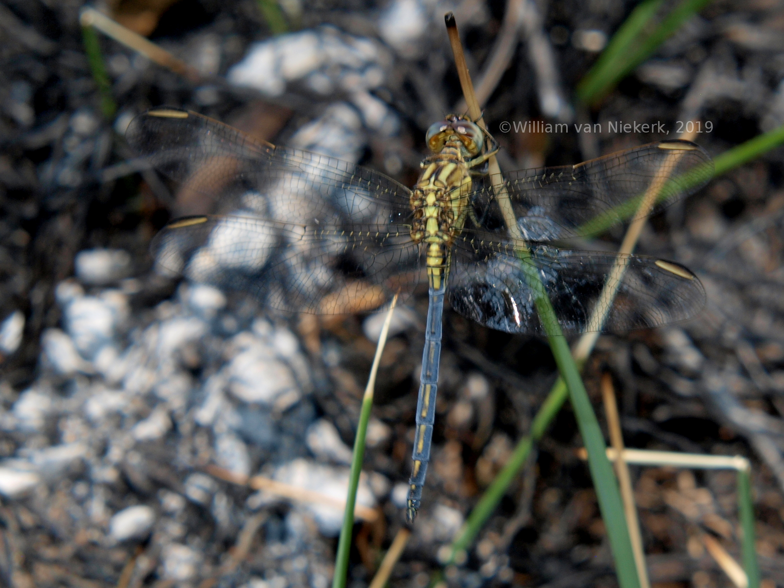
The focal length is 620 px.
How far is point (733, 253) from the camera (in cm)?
8.0
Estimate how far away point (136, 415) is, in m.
0.07
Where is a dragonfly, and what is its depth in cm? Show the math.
Position in the image: (412, 233)
Endpoints: (161, 229), (698, 280)
Size in pixels = sqrt((698 - 161)^2 + (280 - 229)^2) = 539 px
True size: about 4.9 cm
Distance from the camera = focal length * true size / size in pixels = 620 * 4.9 / 539 = 5.6 cm
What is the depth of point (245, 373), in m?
0.07
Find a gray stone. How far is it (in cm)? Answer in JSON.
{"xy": [102, 266], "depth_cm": 7.8}
